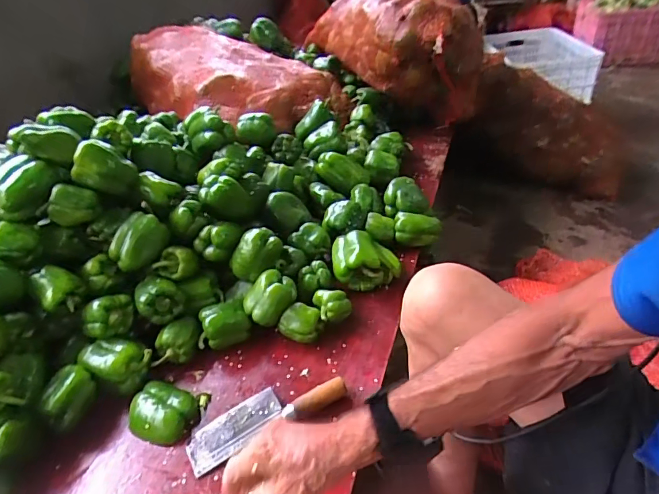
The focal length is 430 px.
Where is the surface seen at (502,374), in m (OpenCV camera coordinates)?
(0.151, 0.111, 0.376)

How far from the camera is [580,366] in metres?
0.37

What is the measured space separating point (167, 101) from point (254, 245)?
2.256 feet

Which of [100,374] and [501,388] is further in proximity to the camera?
[100,374]

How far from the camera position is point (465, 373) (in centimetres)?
38.5

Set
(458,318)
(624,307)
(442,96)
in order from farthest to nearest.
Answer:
(442,96), (458,318), (624,307)

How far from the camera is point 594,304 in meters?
0.34

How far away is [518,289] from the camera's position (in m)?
0.89

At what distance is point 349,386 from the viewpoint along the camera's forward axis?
0.62m

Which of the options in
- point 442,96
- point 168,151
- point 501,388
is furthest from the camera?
point 442,96

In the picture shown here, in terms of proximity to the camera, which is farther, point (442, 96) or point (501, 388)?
point (442, 96)

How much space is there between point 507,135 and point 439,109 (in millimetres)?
244

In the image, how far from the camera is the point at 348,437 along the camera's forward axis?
395mm

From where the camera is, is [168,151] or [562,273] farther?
[562,273]

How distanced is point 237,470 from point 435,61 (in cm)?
105.7

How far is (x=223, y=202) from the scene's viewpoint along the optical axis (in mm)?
748

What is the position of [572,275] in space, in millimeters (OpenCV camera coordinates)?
(620, 72, 1103)

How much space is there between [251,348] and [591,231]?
3.676ft

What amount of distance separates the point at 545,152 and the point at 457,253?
1.660 feet

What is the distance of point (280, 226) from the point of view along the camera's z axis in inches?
33.10

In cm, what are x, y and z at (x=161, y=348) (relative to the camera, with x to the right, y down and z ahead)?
(-25.6, 15.4, 65.5)

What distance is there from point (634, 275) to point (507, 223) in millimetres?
1066

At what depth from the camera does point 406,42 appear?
1.15m
